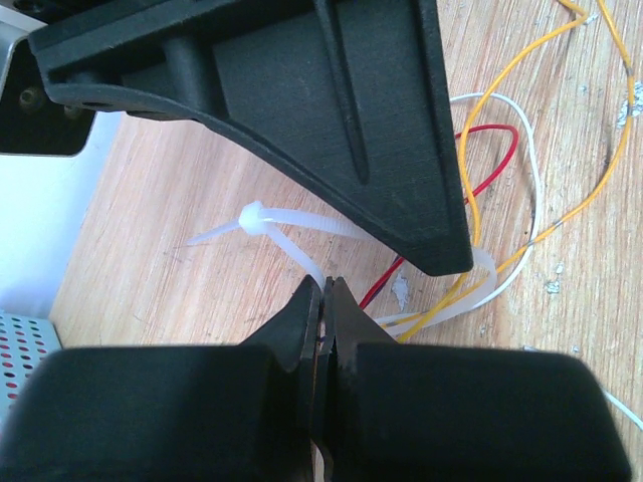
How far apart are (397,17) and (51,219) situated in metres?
0.55

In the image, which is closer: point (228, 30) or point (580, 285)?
point (228, 30)

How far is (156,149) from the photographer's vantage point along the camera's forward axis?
40.5cm

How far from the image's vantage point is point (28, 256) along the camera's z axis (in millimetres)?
484

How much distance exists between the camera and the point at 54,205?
500 mm

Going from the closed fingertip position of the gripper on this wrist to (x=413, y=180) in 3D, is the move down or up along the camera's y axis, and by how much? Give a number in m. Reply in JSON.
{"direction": "up", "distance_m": 0.034}

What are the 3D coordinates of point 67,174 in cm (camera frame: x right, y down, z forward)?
(-33.1, -8.9, 50.7)

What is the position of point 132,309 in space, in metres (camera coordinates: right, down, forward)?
(-0.166, 0.059, 0.343)

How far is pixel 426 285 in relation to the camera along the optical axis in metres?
0.18

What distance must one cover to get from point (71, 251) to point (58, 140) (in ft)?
1.41

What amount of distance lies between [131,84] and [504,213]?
0.475 feet

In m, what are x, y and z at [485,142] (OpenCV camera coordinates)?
(0.075, -0.046, 0.178)

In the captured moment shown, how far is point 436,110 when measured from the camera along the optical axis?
0.09m

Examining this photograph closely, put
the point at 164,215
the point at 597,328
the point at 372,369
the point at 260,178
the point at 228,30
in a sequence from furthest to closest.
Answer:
the point at 164,215 > the point at 260,178 > the point at 597,328 > the point at 228,30 > the point at 372,369

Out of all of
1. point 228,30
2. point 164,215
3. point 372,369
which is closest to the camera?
point 372,369

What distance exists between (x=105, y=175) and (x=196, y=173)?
0.21 metres

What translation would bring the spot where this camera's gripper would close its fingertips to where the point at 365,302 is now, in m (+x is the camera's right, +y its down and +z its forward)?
(0.028, 0.012, 0.046)

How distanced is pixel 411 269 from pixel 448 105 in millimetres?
105

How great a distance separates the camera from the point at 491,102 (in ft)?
0.60

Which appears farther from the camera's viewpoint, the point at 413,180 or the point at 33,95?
the point at 33,95

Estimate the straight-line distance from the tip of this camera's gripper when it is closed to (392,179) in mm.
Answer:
64

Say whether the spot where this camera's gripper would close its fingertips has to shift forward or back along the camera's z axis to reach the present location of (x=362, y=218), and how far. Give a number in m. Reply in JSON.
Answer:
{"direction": "back", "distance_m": 0.044}

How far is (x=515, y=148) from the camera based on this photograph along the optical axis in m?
0.17

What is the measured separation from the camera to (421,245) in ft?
0.34

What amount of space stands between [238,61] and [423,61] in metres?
0.05

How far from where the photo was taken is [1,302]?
0.47m

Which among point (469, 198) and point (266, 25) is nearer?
point (266, 25)
